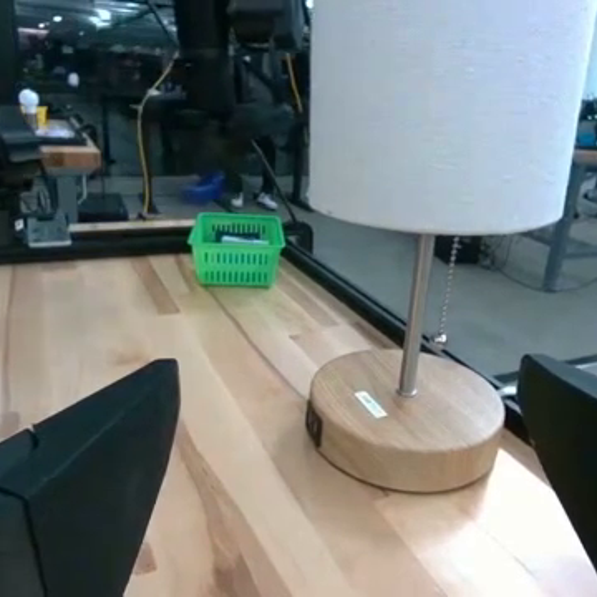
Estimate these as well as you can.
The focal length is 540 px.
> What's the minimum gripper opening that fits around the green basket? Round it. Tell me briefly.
Measured across, the green basket comes to 10 centimeters.
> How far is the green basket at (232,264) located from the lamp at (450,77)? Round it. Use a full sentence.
The segment joining the green basket at (232,264) and the lamp at (450,77) has a length of 43 centimeters.
